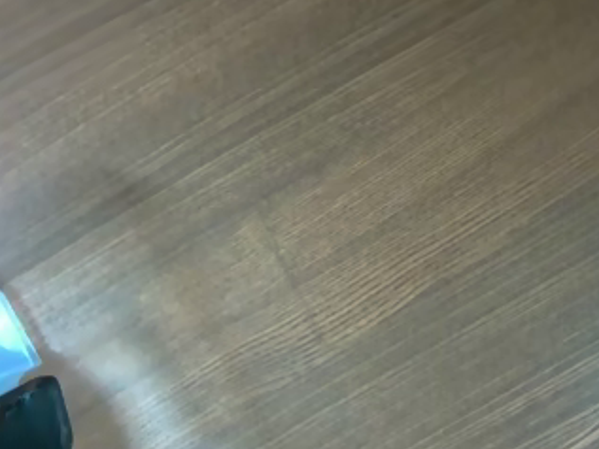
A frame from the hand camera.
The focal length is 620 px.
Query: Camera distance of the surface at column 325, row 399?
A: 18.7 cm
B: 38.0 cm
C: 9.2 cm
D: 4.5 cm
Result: B
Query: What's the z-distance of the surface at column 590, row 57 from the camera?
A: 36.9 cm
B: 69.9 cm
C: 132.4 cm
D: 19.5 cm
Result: A
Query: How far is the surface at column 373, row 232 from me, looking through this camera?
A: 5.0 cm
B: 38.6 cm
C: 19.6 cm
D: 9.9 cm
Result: B
